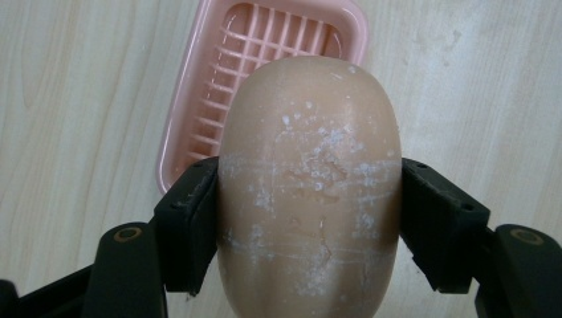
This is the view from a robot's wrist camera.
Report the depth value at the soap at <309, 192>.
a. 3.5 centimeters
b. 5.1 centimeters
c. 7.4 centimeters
c. 7.4 centimeters
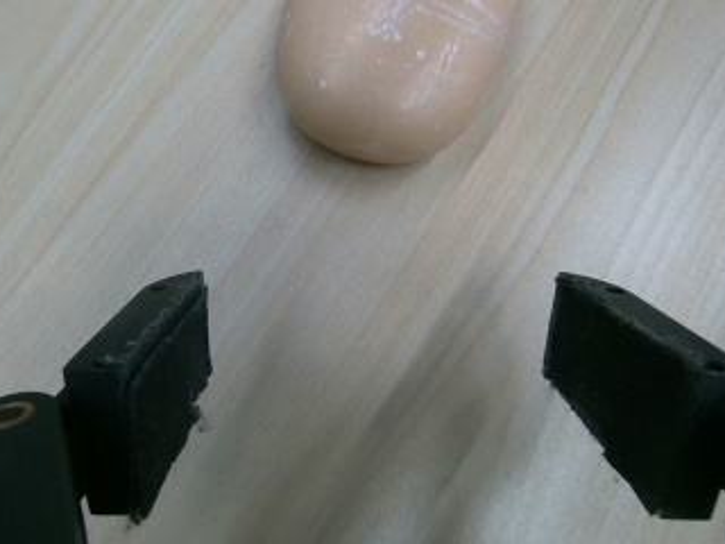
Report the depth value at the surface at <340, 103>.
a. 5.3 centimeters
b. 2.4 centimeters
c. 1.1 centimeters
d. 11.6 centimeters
d. 11.6 centimeters
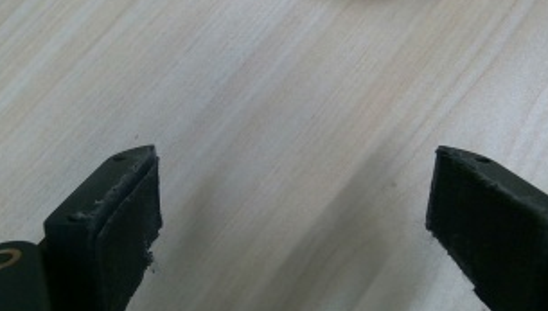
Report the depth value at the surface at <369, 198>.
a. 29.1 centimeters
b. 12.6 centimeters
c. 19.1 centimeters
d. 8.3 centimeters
b. 12.6 centimeters
